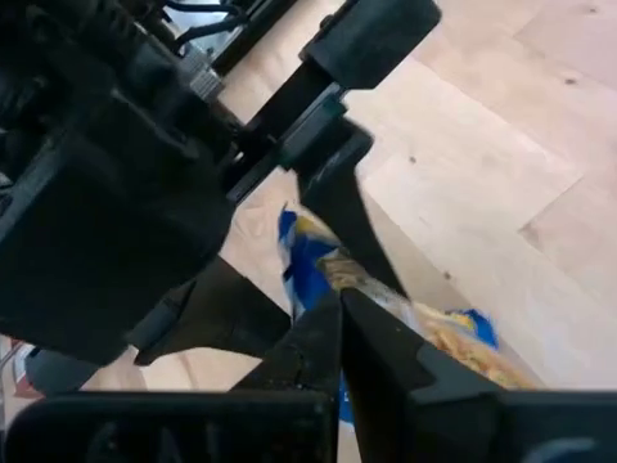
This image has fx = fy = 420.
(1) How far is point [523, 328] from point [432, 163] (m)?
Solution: Around 0.115 metres.
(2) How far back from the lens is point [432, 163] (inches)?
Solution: Around 10.8 inches.
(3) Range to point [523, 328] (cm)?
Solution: Around 21.9 centimetres.
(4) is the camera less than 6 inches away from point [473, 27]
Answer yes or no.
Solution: No.
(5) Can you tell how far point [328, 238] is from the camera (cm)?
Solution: Around 16.0 centimetres.
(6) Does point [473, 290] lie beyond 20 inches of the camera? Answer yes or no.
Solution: No.
